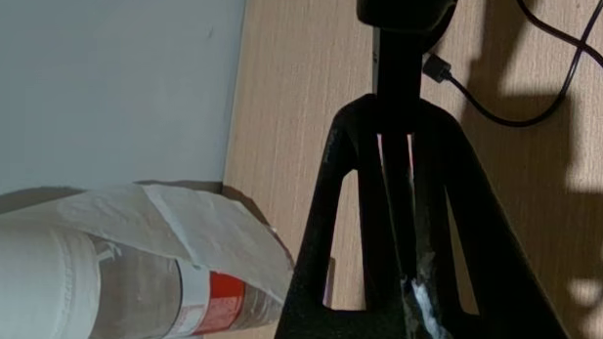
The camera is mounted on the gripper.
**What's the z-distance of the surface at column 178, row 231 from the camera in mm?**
451

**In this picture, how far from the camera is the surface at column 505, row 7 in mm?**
427

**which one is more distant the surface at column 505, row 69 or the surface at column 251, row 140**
surface at column 251, row 140

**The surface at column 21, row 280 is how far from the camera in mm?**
334

